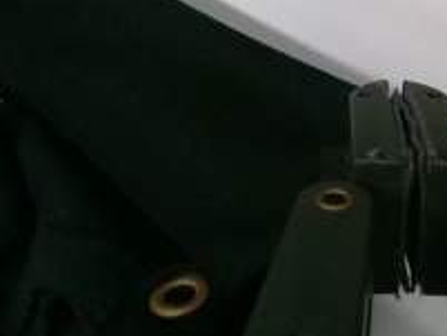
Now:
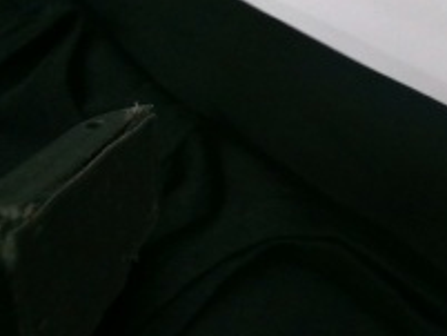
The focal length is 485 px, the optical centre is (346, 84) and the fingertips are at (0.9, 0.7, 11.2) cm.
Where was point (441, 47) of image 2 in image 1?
[361, 19]
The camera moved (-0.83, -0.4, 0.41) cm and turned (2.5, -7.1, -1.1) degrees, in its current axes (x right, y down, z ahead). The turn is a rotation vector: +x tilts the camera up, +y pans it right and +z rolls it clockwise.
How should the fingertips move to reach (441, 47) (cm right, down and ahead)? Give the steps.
Same point in image 1: (361, 19)
Lens distortion: small
Without the rotation = (361, 19) rotated by (-2.5, 7.1, 1.1) degrees = (423, 41)
Disparity in x = 423 - 441 = -18 px
Pixels from centre = 423 - 346 = 77 px
Depth = (focal length * move right - pixels from centre * move ahead) / disparity = (485 * (-0.83) - 77 * 0.41) / (-18) = (-402.55 - 31.57) / (-18) = -434.12 / (-18) = 24.1 cm
Right of the camera = (x - centre x) * depth / focal length = (441 - 346) * 24.1 / 485 = 4.7 cm
Down from the camera = (y - centre y) * depth / focal length = (47 - 84) * 24.1 / 485 = -1.8 cm
From the fingertips = (right, down, depth) - fingertips = (4.7, -1.8, 24.1) - (0.9, 0.7, 11.2) = (3.8, -2.5, 12.9) cm
Between the fingers? no
